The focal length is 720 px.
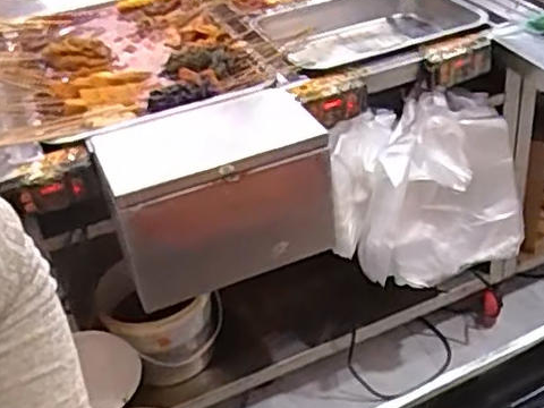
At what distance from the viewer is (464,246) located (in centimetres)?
142.9

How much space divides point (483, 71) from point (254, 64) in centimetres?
41.1

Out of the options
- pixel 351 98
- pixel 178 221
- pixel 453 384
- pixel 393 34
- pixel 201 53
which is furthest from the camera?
pixel 393 34

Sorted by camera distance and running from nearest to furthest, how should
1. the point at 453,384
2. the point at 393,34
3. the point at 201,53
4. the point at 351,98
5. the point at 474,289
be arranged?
the point at 453,384 < the point at 351,98 < the point at 201,53 < the point at 393,34 < the point at 474,289

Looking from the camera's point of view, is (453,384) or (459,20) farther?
(459,20)

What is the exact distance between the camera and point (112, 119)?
116.5 cm

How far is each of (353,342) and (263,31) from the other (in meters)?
0.741

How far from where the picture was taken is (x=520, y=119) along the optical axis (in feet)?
4.496

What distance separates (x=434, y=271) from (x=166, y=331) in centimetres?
54.9

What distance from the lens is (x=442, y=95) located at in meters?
1.292

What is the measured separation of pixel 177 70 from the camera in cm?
128.9

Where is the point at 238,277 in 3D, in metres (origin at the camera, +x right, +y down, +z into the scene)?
(-0.050, 0.110, 1.094)

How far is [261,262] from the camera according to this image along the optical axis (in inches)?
42.81

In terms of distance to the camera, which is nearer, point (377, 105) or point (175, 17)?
point (377, 105)

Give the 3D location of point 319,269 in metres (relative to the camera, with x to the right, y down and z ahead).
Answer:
(0.133, 0.183, 2.023)

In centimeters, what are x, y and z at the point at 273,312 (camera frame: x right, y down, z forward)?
(0.5, 26.3, 176.2)

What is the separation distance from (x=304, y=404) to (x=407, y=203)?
631 millimetres

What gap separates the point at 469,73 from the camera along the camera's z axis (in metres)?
1.273

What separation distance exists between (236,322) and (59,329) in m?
1.228

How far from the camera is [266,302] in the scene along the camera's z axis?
1782 mm

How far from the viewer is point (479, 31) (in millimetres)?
1314

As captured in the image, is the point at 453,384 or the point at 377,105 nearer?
the point at 453,384

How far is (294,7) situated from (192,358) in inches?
30.23
